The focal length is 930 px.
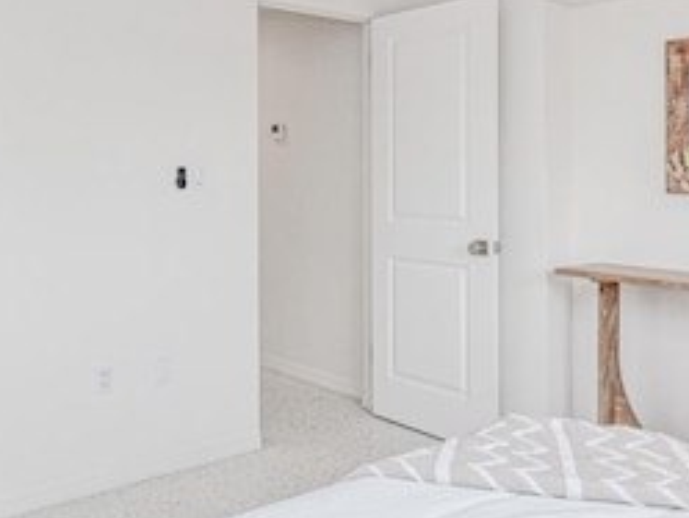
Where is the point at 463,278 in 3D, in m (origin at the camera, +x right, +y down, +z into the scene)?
(0.56, 0.10, 4.41)

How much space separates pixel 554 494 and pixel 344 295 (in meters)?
3.70

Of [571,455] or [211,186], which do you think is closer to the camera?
[571,455]

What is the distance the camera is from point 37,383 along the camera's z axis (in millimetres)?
3545

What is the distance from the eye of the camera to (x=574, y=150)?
4305 millimetres

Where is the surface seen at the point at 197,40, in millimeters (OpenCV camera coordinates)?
(-633, -933, 3992)

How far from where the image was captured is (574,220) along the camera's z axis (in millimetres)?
4306

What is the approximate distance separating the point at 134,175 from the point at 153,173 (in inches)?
3.7

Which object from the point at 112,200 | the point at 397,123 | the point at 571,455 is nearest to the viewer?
the point at 571,455

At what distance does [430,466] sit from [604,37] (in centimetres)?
281

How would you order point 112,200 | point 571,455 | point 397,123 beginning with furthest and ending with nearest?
point 397,123, point 112,200, point 571,455

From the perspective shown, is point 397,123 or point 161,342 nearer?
point 161,342

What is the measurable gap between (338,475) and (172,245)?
1.22m

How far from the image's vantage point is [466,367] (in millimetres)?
4414

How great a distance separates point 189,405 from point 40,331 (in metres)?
0.79

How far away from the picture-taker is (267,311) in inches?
243

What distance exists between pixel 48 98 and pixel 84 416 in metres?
1.26

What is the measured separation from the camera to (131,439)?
3839mm

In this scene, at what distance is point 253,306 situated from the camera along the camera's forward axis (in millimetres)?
4264

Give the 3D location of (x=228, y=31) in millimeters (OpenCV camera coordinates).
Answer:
(-514, -992, 4092)

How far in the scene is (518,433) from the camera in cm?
221

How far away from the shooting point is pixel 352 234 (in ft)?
17.7

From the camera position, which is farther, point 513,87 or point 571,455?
point 513,87
